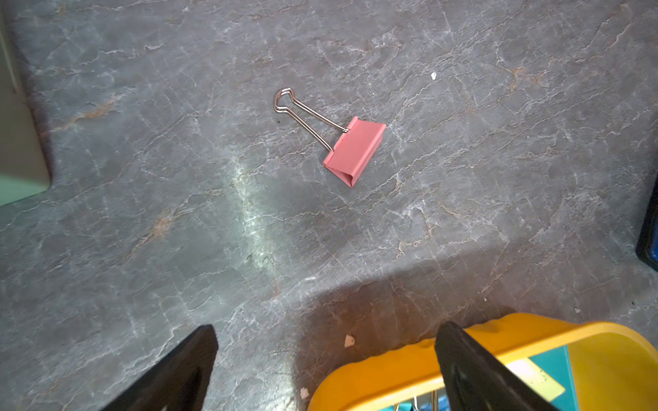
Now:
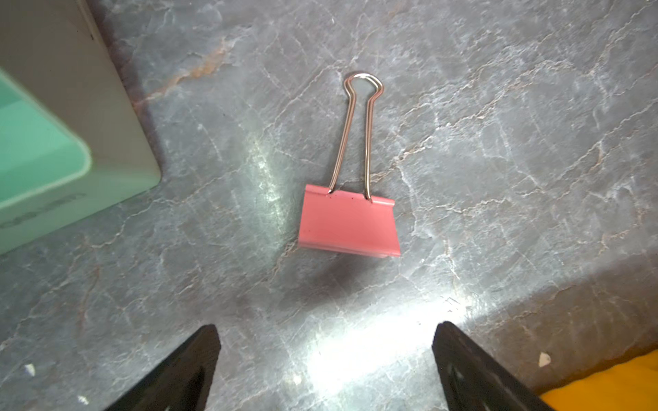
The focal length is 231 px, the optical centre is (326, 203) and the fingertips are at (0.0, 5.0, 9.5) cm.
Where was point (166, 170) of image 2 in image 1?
[55, 180]
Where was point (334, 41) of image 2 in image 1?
[194, 98]
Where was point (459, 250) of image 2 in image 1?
[279, 249]
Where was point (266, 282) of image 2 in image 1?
[120, 266]
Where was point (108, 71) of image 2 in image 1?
[20, 112]
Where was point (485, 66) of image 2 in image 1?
[308, 119]
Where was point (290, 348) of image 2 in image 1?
[133, 319]
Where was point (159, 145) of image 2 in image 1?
[53, 163]
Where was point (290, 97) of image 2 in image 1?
[157, 134]
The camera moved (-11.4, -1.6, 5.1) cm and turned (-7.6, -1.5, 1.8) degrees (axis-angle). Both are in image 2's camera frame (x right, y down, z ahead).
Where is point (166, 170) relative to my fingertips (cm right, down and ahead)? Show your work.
Same point in image 1: (55, 180)
Lens distortion: small
With the camera's turn undone = (55, 180) rotated by (7.6, 1.5, -1.8) degrees = (63, 158)
Shift in x = 63 - 166 = -103 px
Pixels from centre = 63 - 326 = -263 px
Depth = (focal length * move right - pixels from centre * move ahead) / shift = (231 * (-11.4) - (-263) * 5.1) / (-103) = (-2633.4 - (-1341.3)) / (-103) = -1292.1 / (-103) = 12.5 cm
Right of the camera = (x - centre x) * depth / focal length = (166 - 326) * 12.5 / 231 = -8.7 cm
Down from the camera = (y - centre y) * depth / focal length = (170 - 203) * 12.5 / 231 = -1.8 cm
Offset = (right, down, depth) - fingertips = (-8.7, -1.8, 12.5) - (0.0, 5.0, 9.5) = (-8.7, -6.8, 3.0) cm
Between the fingers? no
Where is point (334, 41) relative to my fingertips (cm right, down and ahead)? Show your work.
Same point in image 1: (194, 98)
Lens distortion: small
With the camera's turn undone = (194, 98) rotated by (7.6, 1.5, -1.8) degrees = (189, 65)
Shift in x = 189 - 334 = -145 px
Pixels from centre = 189 - 326 = -137 px
Depth = (focal length * move right - pixels from centre * move ahead) / shift = (231 * (-11.4) - (-137) * 5.1) / (-145) = (-2633.4 - (-698.7)) / (-145) = -1934.7 / (-145) = 13.3 cm
Right of the camera: about 0.5 cm
Down from the camera: about -8.7 cm
Offset = (right, down, depth) - fingertips = (0.5, -8.7, 13.3) - (0.0, 5.0, 9.5) = (0.5, -13.7, 3.8) cm
Between the fingers? no
